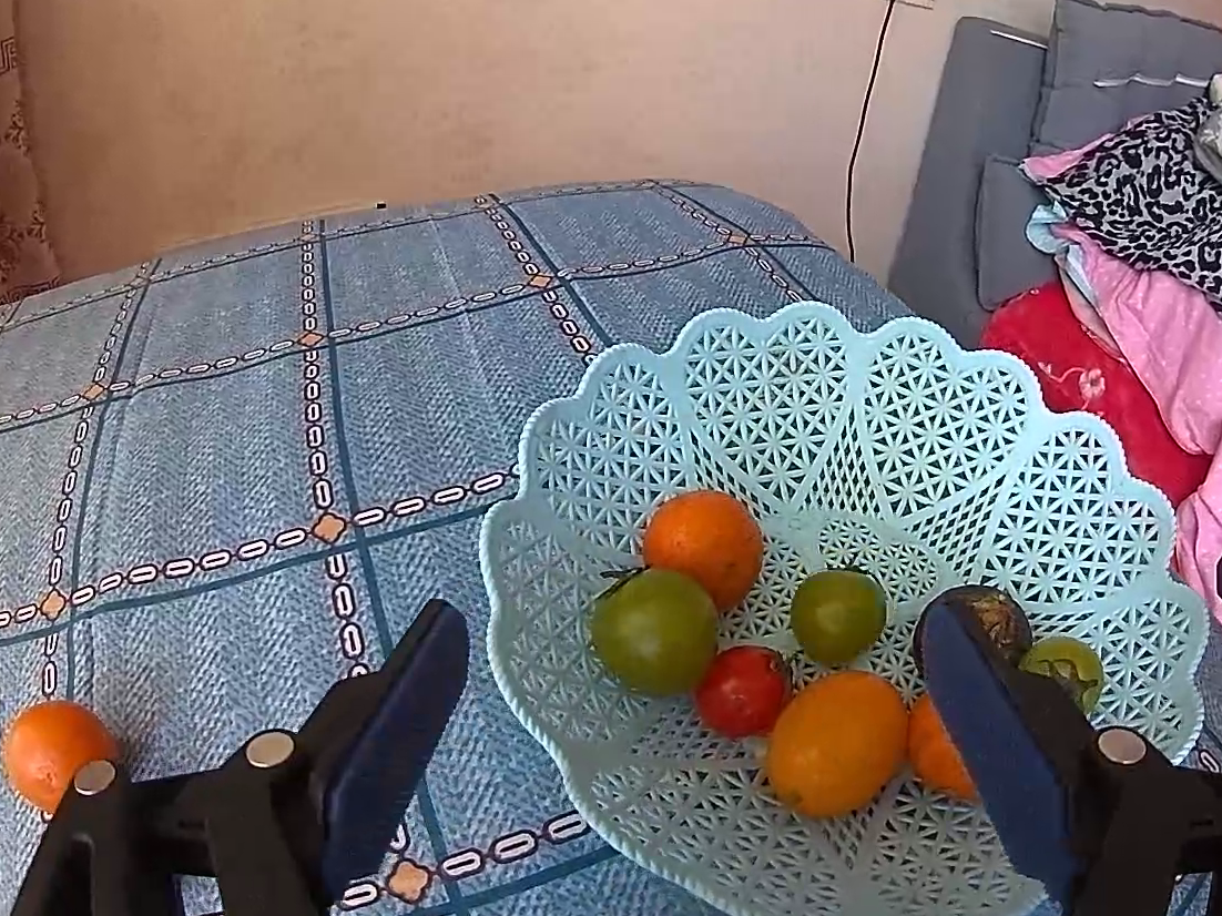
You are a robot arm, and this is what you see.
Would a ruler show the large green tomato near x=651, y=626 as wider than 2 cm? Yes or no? yes
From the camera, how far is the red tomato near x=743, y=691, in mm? It's 181 mm away.
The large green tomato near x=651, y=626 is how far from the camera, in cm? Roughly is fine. Depth: 17 cm.
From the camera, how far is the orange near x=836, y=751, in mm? Somewhere near 159 mm.
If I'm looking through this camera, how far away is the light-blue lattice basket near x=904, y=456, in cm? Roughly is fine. 26 cm, roughly.
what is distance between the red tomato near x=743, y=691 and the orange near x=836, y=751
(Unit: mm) Approximately 33 mm.
